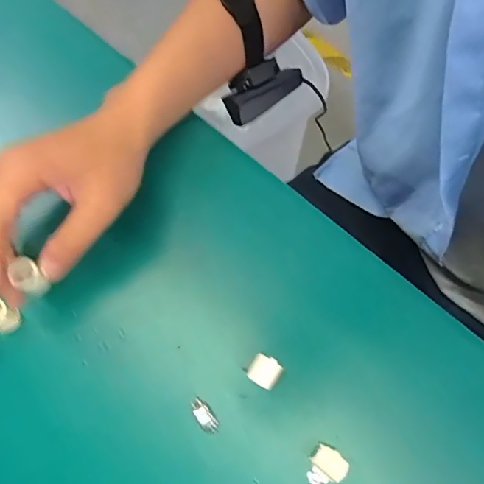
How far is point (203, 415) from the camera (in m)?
0.33
